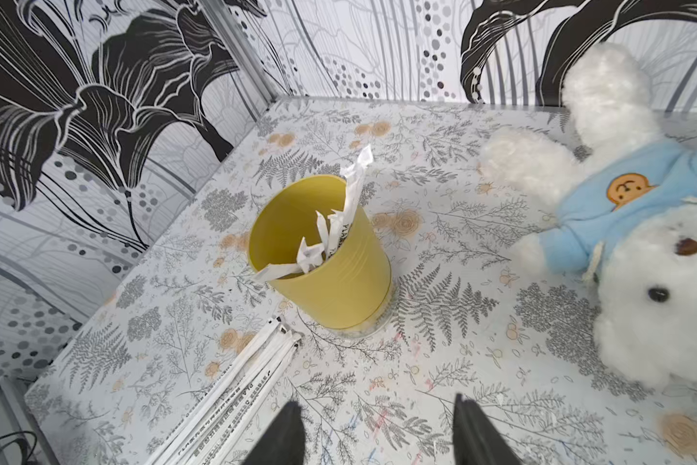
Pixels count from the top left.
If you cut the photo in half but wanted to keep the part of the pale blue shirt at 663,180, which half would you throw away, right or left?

Left.

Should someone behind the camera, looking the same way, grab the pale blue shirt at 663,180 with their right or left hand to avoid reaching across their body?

Right.

